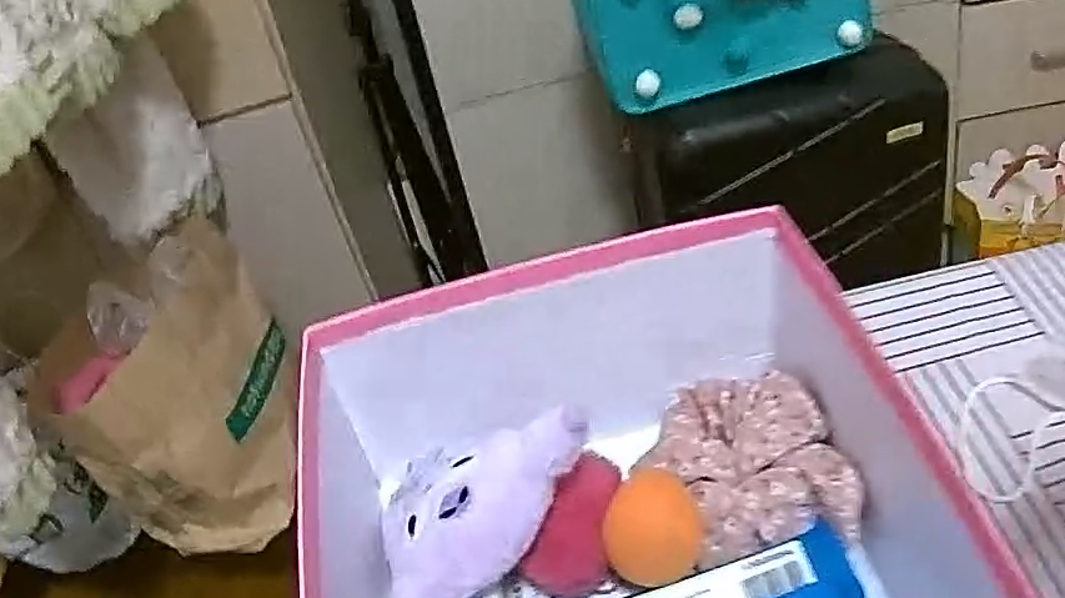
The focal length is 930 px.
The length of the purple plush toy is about 0.091 m.
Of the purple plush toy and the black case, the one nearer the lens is the purple plush toy.
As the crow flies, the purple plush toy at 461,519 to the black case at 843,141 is 0.753 m.
